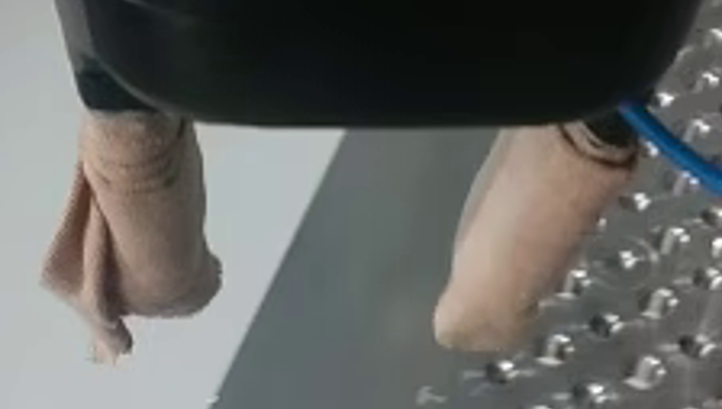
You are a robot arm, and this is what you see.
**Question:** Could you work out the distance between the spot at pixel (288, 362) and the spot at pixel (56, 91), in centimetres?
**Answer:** 13.3 cm

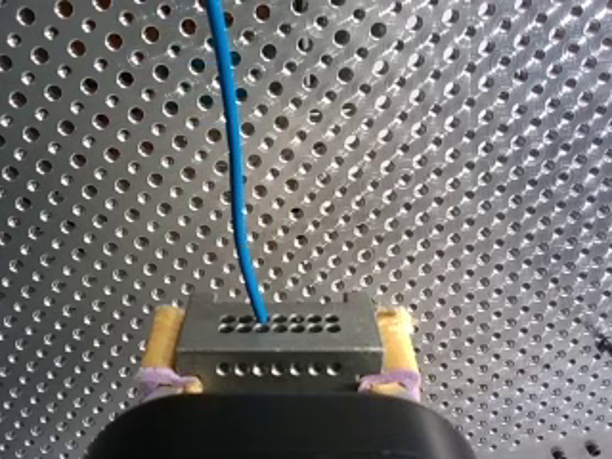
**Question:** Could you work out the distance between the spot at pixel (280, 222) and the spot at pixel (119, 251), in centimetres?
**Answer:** 10.4 cm

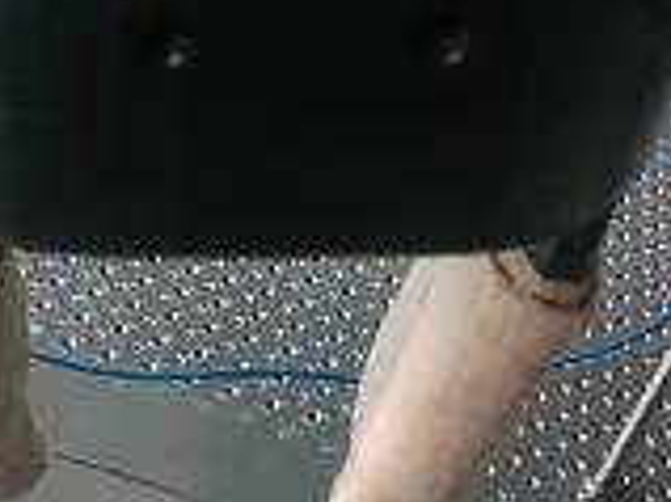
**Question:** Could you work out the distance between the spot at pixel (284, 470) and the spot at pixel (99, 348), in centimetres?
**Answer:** 10.7 cm

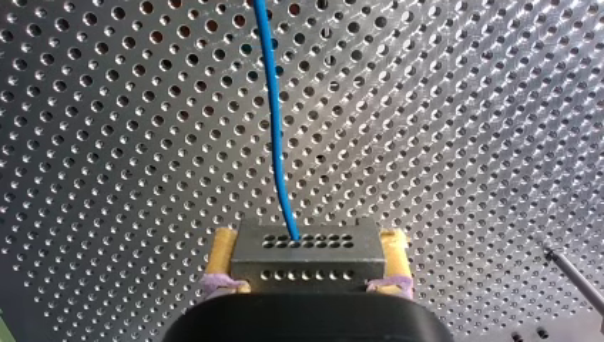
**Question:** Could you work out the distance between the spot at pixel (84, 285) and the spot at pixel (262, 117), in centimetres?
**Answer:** 24.0 cm

